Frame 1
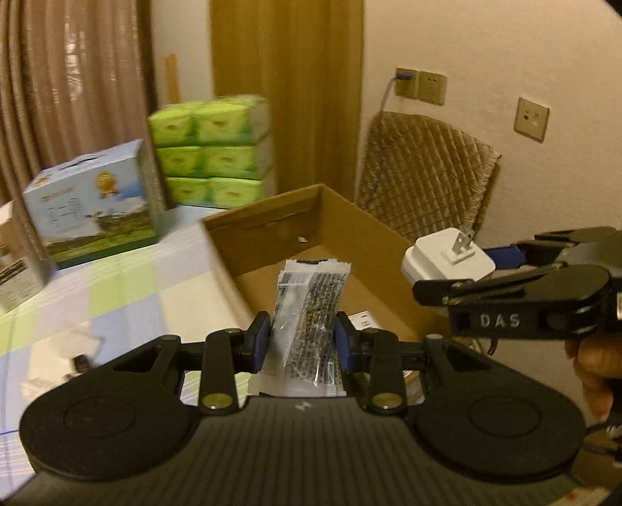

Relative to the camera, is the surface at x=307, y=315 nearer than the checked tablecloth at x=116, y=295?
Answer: yes
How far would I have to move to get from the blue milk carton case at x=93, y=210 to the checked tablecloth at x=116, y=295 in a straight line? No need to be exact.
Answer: 18 centimeters
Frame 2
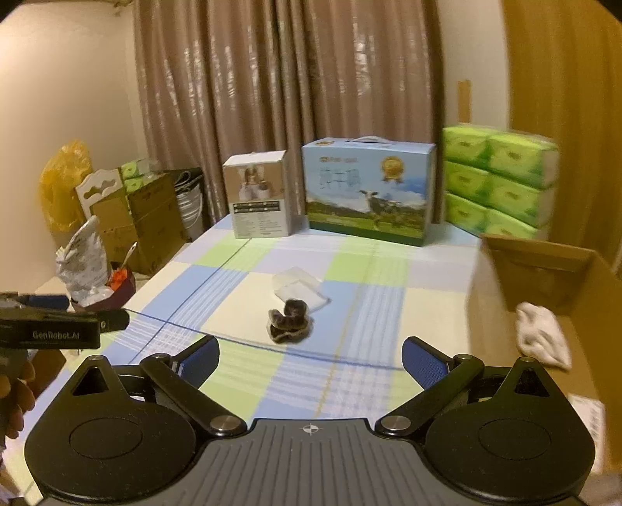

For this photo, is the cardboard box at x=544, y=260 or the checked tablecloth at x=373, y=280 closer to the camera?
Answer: the cardboard box
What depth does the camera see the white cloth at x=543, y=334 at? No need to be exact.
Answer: 28 centimeters
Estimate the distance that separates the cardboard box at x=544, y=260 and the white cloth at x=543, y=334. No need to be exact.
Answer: 11 centimeters
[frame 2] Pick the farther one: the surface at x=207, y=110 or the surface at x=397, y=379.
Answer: the surface at x=207, y=110
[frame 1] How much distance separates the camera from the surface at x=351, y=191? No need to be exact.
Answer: 107 centimeters
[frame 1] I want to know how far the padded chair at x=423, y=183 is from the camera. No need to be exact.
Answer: 74 centimeters
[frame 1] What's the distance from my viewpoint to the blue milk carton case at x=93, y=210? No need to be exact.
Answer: 46 centimeters
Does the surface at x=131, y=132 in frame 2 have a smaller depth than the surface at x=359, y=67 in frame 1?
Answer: no
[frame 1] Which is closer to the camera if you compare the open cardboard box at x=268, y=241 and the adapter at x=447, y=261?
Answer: the adapter
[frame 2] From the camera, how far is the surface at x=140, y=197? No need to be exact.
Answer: 107 centimeters
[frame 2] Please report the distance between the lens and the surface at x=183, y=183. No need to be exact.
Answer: 141 centimeters
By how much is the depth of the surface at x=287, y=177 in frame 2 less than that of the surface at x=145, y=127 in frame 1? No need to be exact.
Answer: 54 centimeters
